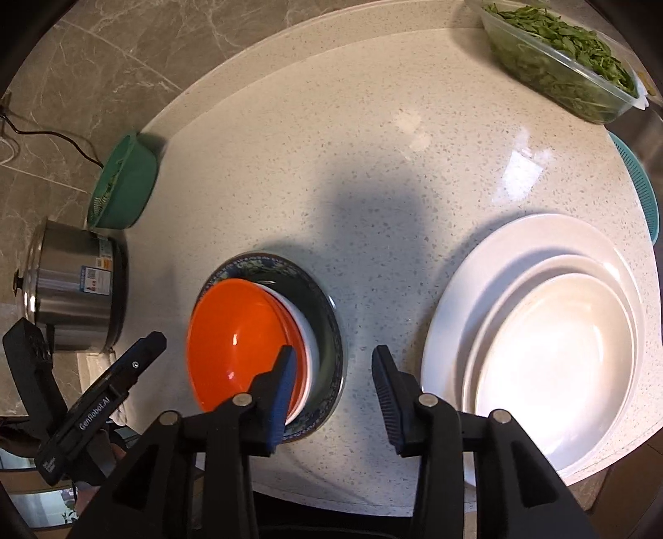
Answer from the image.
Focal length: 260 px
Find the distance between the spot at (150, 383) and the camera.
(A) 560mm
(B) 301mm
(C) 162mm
B
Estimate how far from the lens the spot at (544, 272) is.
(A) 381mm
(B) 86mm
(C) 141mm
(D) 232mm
C
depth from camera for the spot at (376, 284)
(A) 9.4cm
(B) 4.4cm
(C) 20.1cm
C
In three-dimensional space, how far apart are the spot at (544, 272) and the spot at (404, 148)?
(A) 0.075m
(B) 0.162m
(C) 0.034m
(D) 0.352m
B
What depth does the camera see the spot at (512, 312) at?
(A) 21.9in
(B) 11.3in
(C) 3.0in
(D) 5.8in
D
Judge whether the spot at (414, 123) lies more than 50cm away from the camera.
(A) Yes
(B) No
B
